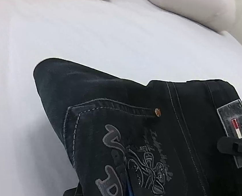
**Question:** Let me check the distance from the white bed seen at (4, 88) to the spot at (40, 184). Report lengths in cm.
**Answer:** 18.6

**Question:** I'd like the distance from the camera to the white bed seen at (4, 88). Report lengths in cm.
**Answer:** 26.8

**Question:** Tell me the distance from the viewpoint to the spot at (29, 73). Report lengths in cm.
**Answer:** 30.8

**Question:** How much distance lies between the spot at (29, 73) and the spot at (95, 184), point to point? Report lengths in cm.
**Answer:** 29.0

**Question:** Which one's nearer, the spot at (40, 184) or the spot at (95, 184)?
**Answer:** spot at (95, 184)

**Question:** Compute the norm of the vector from the spot at (44, 155) to the spot at (162, 72). Report lengths in cm.
**Answer:** 34.0

